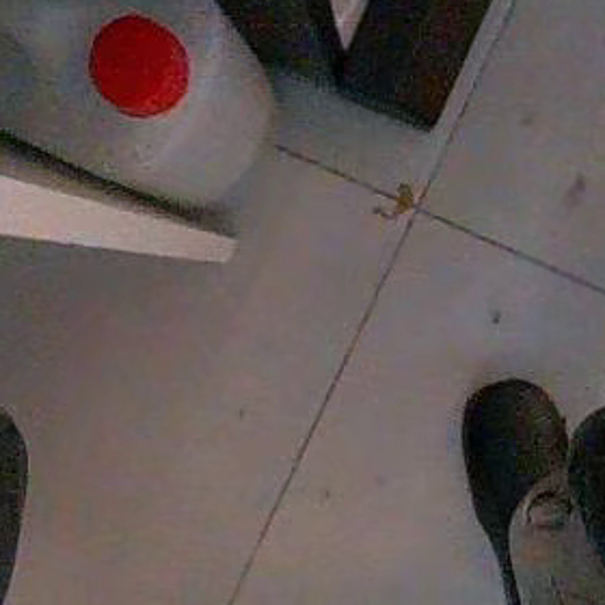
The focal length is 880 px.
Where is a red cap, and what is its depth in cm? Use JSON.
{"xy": [137, 52], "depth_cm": 37.7}
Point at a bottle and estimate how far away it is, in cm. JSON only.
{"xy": [78, 46], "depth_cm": 37.8}
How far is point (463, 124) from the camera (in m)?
0.597
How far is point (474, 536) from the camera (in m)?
0.634
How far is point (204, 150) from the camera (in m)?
0.459
